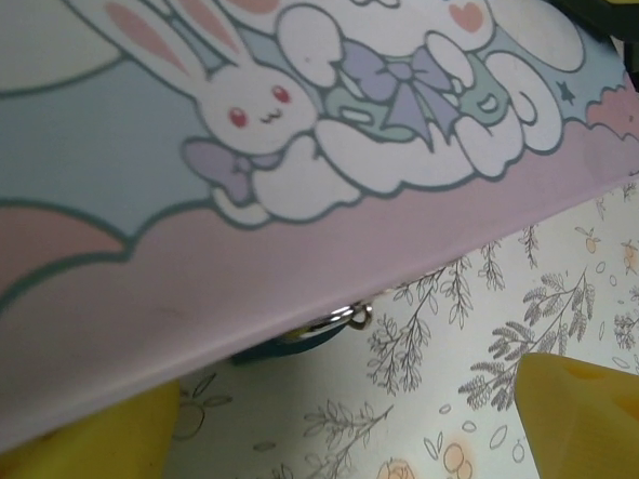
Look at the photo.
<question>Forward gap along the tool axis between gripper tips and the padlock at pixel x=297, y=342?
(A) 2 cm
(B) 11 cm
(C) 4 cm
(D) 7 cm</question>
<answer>(A) 2 cm</answer>
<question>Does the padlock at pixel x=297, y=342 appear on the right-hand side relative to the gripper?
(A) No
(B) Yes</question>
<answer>(A) No</answer>
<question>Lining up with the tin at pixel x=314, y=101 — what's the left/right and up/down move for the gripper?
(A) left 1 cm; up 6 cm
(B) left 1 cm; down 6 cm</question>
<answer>(A) left 1 cm; up 6 cm</answer>
